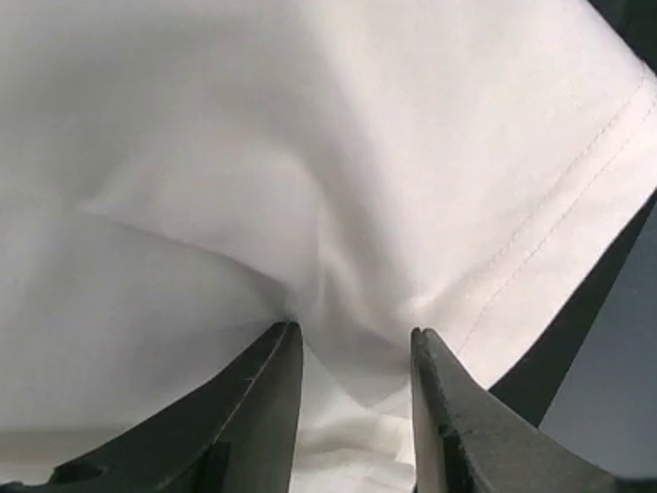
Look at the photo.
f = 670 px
For the log: distance between the surface at x=553, y=173 and the surface at x=201, y=464 in cm? No need to be exact.
Answer:
11
How far does the surface at x=360, y=163 lie from the point of view of this shot in cm? No need to be exact.
Answer:
14
The surface at x=353, y=35 from the surface at x=337, y=432, distance in cm? No need to be exact.
Answer:
10
Please report the distance between the lens and the surface at x=337, y=432. Give it in cm. No need to be exact.
Answer:
17
The surface at x=201, y=464 and the surface at x=40, y=71: which is further from the camera?
Answer:
surface at x=40, y=71
What distance is the surface at x=353, y=35 from the camera at in cm? No need to be exact.
Answer:
13
Compute the depth of the surface at x=310, y=125 in camera coordinates. Give it in cm. No need to be exact.
Answer:
13
